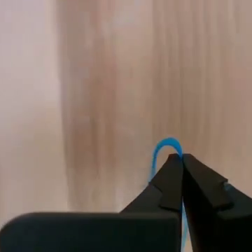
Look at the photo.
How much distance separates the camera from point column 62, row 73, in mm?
117
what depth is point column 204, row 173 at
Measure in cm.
7.9
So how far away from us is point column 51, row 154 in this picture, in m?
0.124
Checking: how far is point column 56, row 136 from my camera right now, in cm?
12.2
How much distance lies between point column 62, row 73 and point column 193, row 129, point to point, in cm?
7.5
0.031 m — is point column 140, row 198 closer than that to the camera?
Nope
